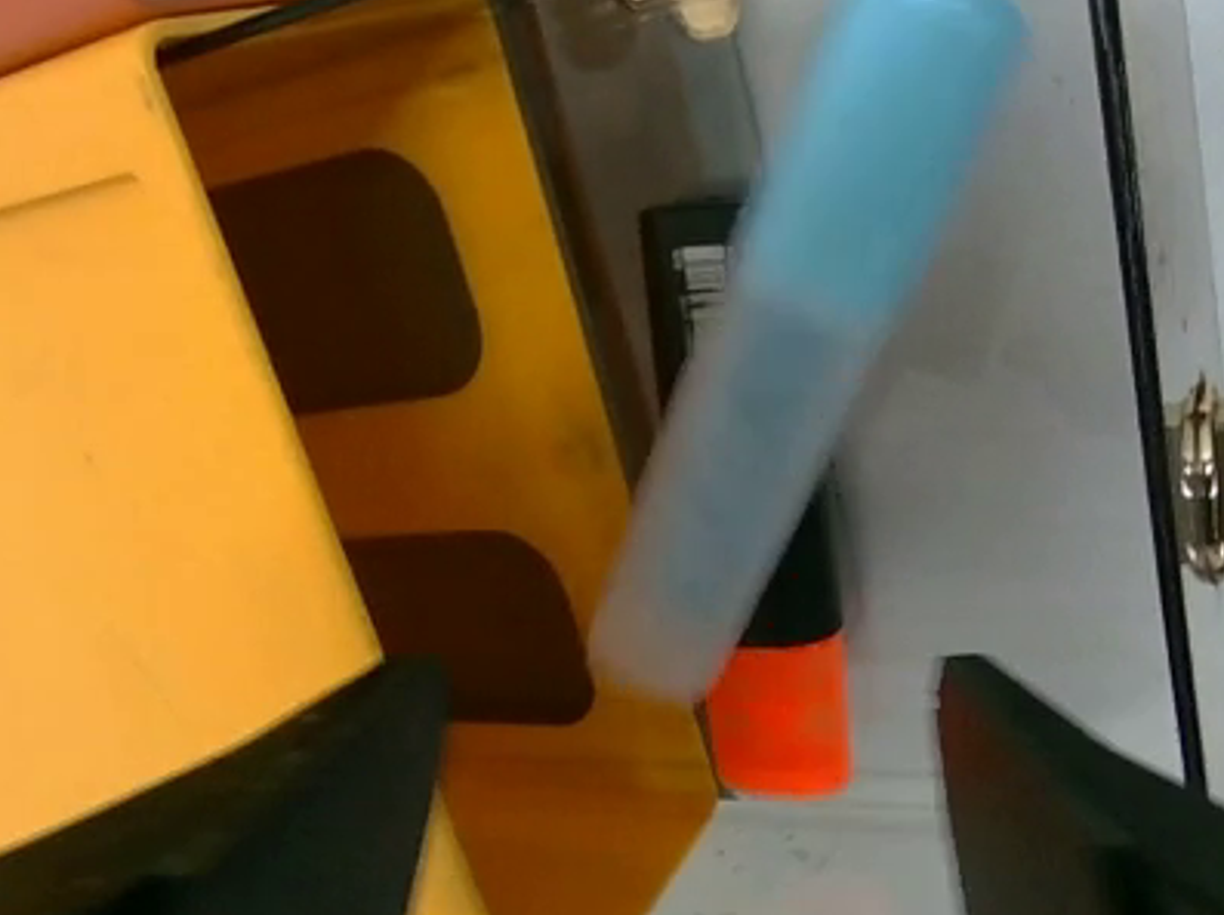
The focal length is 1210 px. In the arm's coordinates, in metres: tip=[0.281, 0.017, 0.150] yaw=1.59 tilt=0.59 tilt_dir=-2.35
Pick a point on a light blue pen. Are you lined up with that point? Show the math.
Light blue pen: pixel (920, 50)
Where the gripper would land: (991, 339)
Gap right in the image ≈ 0.012 m (measured in the arm's xy plane; from this camera angle, the point appears left of the landing spot)
Gap up in the image ≈ 0.070 m
Image right, in the arm's axes = (cos(yaw), sin(yaw)) = (cos(1.59), sin(1.59)) = (-0.019, 1.000)
Image up, in the arm's axes = (-sin(yaw), cos(yaw)) = (-1.000, -0.019)
Move = gap right × image right + gap up × image up = 0.012 × (-0.019, 1.000) + 0.070 × (-1.000, -0.019) = (-0.070, 0.011) m
New position = tip + move = (0.281, 0.017) + (-0.070, 0.011) = (0.211, 0.028) m
Length of the move = √((-0.070)² + 0.011²) = 0.071 m
Lined up (within 0.02 m)? 0.071 ≥ 0.02, so no
